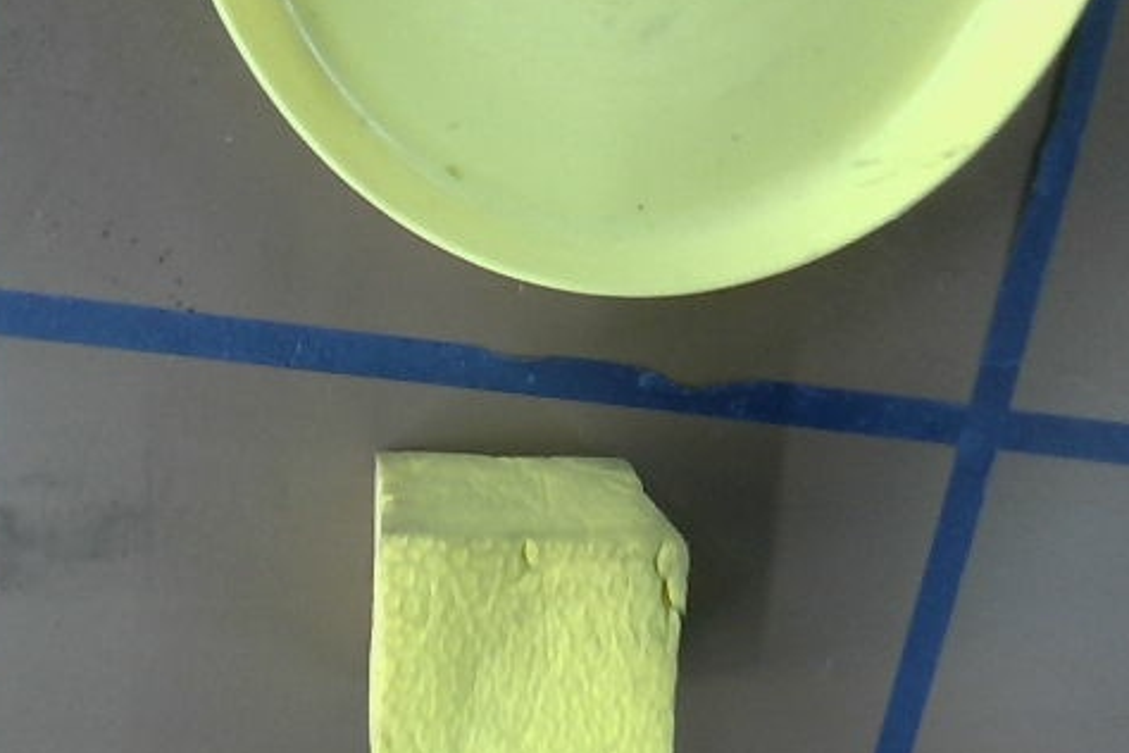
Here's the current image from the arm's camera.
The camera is 24 cm above the work surface.
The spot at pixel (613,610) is 6 cm above the work surface.
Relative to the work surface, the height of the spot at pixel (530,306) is 0 cm.
